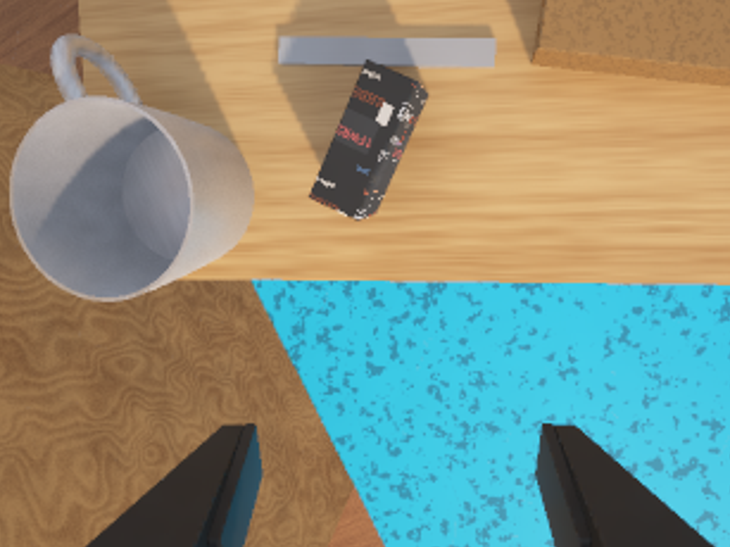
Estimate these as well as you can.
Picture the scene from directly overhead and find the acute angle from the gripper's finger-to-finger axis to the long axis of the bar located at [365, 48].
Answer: 3°.
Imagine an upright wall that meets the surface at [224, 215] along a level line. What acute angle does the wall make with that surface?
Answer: 4°.
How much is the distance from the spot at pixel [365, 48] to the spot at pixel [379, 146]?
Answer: 6.8 cm.
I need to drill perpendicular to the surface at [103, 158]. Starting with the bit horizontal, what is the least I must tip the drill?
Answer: 5°.
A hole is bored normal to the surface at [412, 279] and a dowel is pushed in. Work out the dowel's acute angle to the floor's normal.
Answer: 1°.
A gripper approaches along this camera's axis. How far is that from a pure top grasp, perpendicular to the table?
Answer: 16°.
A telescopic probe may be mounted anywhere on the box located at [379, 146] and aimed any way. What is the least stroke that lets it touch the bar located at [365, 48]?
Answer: 0.5 cm.
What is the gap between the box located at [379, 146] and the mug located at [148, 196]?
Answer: 4.3 cm.
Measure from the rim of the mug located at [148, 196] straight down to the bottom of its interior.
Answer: 7.1 cm.
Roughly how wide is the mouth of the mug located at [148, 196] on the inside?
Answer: 8.7 cm.
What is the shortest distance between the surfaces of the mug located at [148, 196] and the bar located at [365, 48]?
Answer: 5.0 cm.
